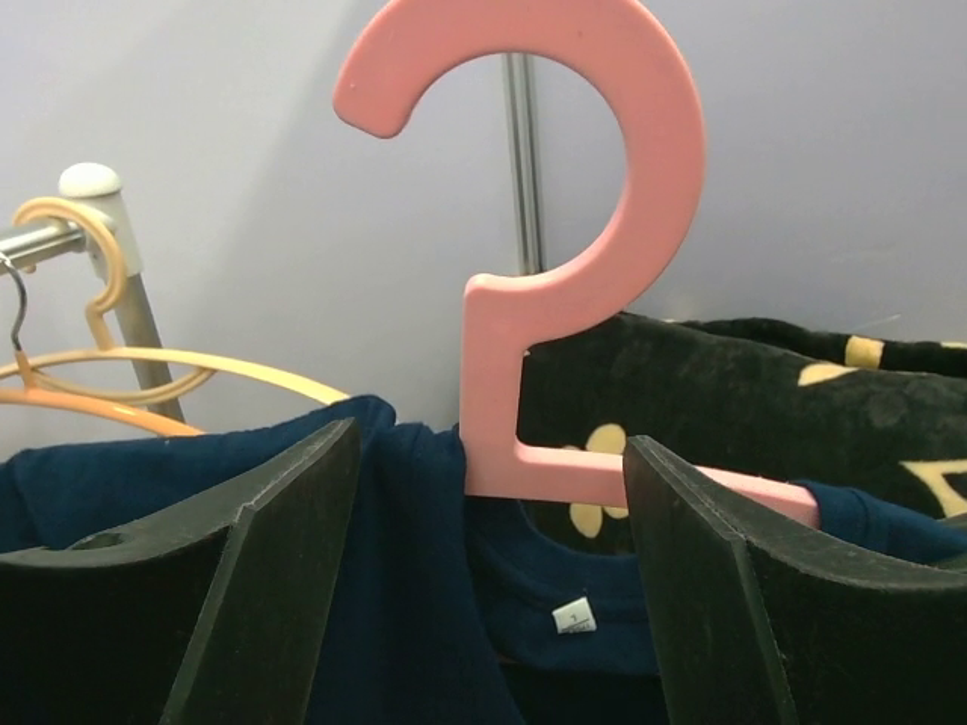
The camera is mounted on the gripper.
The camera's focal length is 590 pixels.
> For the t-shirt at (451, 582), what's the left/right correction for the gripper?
Left: 1.0 cm
